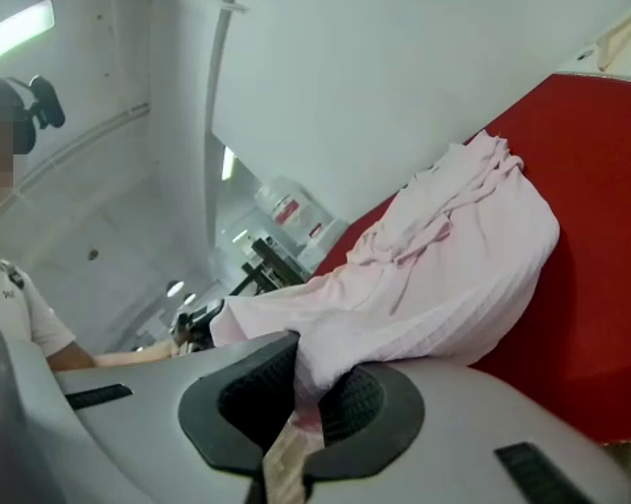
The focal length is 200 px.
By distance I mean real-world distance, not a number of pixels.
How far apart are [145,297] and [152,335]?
3.338 feet

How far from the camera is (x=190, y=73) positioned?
3.137 feet

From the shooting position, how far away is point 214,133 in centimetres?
139.2

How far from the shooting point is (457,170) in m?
0.417

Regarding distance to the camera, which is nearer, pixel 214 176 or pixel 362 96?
pixel 362 96

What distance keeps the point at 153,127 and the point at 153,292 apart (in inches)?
165.57

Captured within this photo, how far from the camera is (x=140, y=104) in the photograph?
1.467m

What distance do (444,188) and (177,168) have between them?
113.60 inches

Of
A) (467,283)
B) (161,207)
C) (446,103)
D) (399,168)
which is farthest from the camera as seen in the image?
(161,207)

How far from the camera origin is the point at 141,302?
4170 mm

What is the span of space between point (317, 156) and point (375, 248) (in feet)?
2.440

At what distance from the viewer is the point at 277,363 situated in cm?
8.6

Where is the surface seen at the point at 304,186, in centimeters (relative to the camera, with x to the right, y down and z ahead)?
(-7.1, -42.3, 124.3)

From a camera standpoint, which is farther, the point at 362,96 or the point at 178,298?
the point at 178,298

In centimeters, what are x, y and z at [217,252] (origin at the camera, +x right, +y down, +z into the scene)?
(-236.9, 4.4, 450.6)

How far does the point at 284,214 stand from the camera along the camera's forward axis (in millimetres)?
1158

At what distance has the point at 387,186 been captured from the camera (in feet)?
2.996

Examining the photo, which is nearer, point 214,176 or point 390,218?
point 390,218

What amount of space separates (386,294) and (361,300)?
6.7cm

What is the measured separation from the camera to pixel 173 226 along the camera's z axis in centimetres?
378.5

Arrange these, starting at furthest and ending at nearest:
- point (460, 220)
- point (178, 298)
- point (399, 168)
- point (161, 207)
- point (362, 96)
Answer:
point (178, 298) > point (161, 207) > point (399, 168) > point (362, 96) > point (460, 220)

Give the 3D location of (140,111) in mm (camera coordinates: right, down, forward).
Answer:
(-2078, -1626, 1535)

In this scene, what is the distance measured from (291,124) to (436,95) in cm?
74.0
